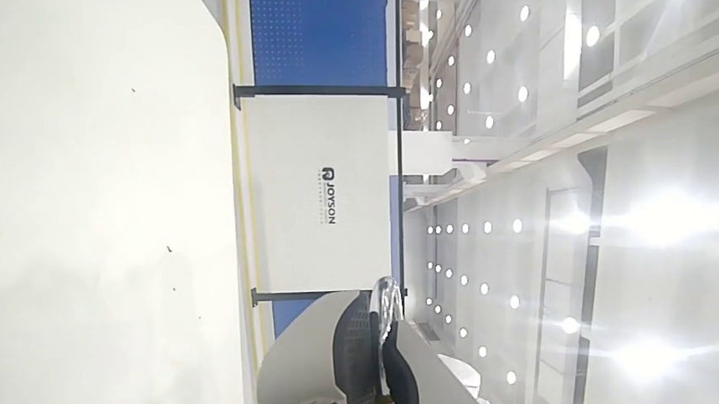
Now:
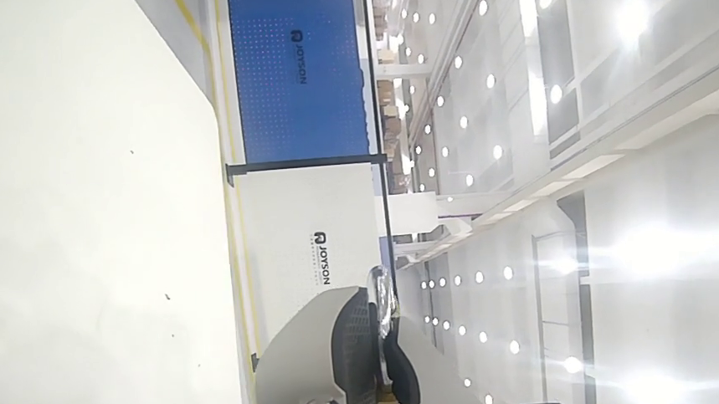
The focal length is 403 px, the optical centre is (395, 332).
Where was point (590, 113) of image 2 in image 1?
[626, 61]
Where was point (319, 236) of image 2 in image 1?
[327, 171]
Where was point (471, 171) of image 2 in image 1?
[493, 112]
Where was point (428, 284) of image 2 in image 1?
[434, 230]
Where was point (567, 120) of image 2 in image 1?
[601, 66]
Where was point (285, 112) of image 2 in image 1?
[298, 29]
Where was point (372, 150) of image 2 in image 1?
[390, 82]
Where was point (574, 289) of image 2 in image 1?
[582, 249]
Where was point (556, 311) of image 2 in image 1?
[561, 270]
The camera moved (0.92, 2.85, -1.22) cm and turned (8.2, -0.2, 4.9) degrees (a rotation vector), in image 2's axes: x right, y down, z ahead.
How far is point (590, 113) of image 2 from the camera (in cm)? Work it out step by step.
In image 1: (626, 61)
Lens distortion: too large to triangulate
Estimated depth ≈ 402.1 cm
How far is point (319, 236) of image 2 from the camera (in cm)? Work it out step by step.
In image 1: (327, 171)
Lens distortion: small
Without the rotation = (327, 171) rotated by (-8.2, 0.2, -4.9) degrees = (321, 241)
Shift in y = 241 - 236 = 5 px, too small to triangulate
Estimated depth ≈ 316.0 cm
